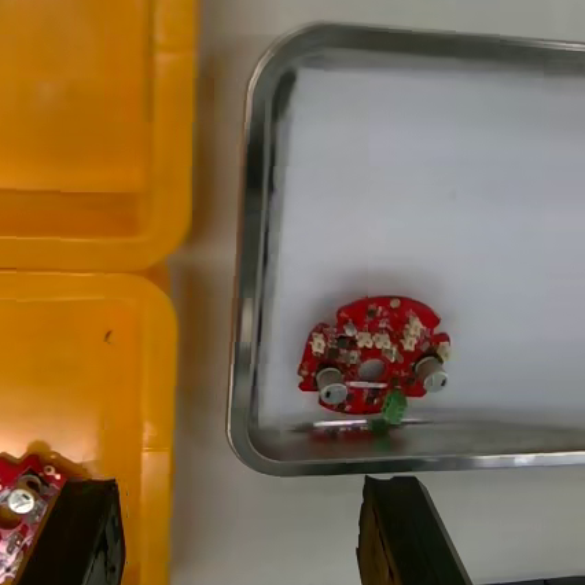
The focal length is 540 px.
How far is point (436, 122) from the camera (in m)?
0.301
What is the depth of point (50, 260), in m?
0.231
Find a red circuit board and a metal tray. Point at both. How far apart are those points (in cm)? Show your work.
Red circuit board: at (398, 334), depth: about 32.3 cm
Metal tray: at (436, 438), depth: about 35.2 cm
Difference across the image: about 8.1 cm
Depth difference = 35.2 - 32.3 = 2.9 cm
Distance = sqrt(difference across the image^2 + depth difference^2) = sqrt(8.1^2 + 2.9^2) = 8.6 cm
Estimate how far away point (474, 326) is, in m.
0.343
